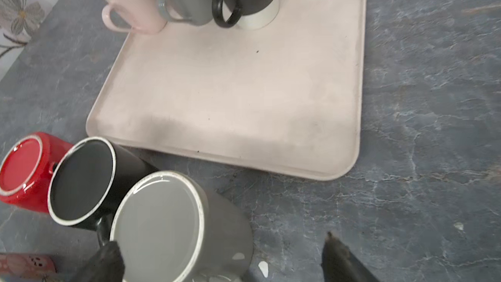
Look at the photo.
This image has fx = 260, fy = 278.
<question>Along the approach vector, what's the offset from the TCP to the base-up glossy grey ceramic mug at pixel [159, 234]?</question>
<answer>Approx. 6.0 cm.</answer>
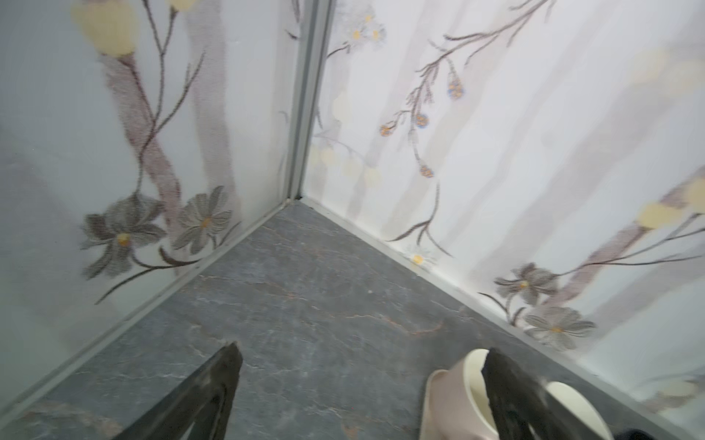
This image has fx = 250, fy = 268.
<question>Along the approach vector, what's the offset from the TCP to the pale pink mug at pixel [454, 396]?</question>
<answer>Approx. 9.5 cm.</answer>
